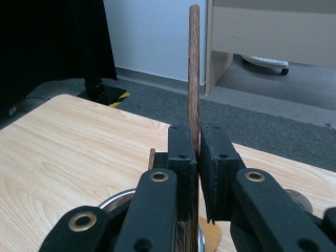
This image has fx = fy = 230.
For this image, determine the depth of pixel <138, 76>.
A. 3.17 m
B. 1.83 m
B. 1.83 m
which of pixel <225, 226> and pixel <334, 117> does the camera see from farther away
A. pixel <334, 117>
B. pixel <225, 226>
A. pixel <334, 117>
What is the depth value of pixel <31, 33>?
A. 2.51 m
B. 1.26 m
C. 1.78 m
B. 1.26 m
